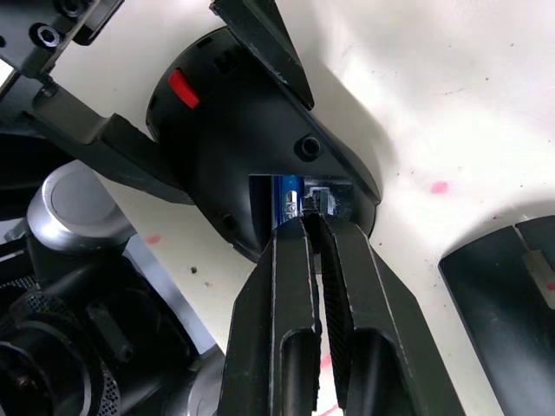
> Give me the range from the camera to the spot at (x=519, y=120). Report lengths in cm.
Maybe 11.3cm.
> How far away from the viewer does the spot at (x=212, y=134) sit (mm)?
Depth: 124mm.
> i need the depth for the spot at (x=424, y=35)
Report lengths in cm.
11.8cm or so.
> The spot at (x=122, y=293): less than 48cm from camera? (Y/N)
Y
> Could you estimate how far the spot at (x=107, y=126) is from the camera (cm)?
Depth: 12.1cm.
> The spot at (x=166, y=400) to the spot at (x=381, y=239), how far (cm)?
My estimate is 28.5cm.
